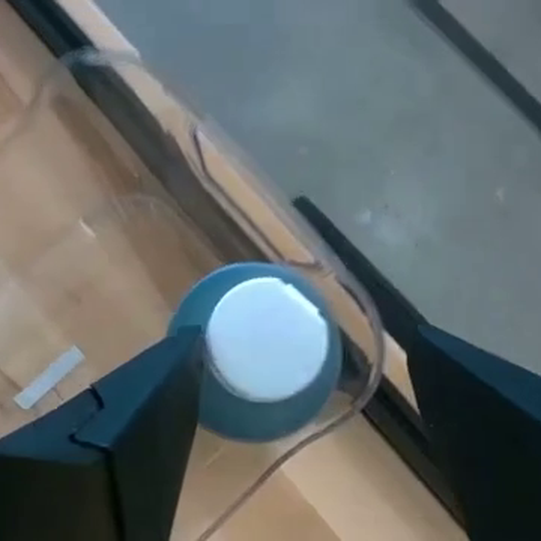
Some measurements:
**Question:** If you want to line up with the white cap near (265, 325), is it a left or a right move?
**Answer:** left

